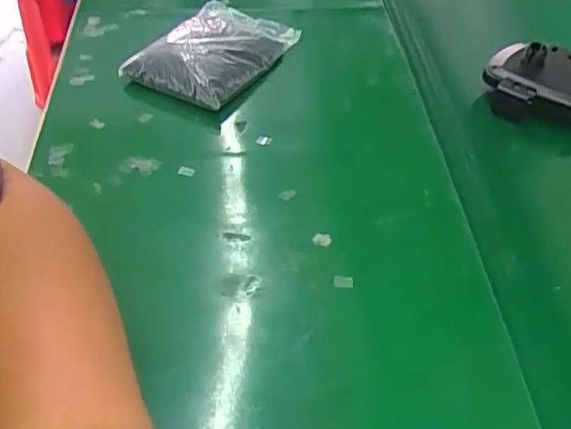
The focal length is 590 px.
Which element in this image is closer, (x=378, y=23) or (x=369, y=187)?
(x=369, y=187)

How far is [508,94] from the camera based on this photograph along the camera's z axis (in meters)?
0.54

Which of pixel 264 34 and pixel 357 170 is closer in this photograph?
pixel 357 170

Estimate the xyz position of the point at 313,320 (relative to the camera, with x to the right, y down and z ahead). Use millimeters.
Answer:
(18, 68, 380)

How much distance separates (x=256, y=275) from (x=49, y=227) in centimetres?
14.6

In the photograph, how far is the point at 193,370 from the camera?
1.155ft

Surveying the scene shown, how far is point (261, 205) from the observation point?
1.492 ft

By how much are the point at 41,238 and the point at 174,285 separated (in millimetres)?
122

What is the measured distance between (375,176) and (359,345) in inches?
6.18

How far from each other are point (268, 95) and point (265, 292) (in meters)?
0.23

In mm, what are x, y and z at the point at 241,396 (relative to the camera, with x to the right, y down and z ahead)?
(-26, 107, 342)

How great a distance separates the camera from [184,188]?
466mm

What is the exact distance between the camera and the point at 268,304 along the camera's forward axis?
1.272 ft

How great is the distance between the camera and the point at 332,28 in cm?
64.4

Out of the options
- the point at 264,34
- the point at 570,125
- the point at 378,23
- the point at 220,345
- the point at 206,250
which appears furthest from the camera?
the point at 378,23

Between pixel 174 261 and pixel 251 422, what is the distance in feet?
0.45

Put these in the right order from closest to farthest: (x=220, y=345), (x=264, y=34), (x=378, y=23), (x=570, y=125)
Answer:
(x=220, y=345) → (x=570, y=125) → (x=264, y=34) → (x=378, y=23)

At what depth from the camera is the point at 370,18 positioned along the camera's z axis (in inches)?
26.11

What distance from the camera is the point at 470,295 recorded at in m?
0.38

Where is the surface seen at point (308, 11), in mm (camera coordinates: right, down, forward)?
(24, -218, 651)

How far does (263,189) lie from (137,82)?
0.17 metres

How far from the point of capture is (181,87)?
52.5cm

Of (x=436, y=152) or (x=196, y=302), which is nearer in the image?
(x=196, y=302)
